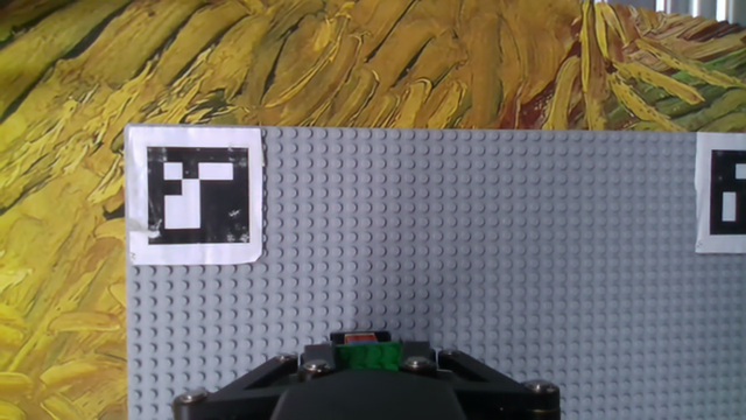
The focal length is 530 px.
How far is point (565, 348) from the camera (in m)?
0.30
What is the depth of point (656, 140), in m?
0.30
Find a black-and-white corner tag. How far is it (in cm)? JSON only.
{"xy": [192, 163], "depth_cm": 27.1}
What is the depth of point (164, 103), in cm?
27.2
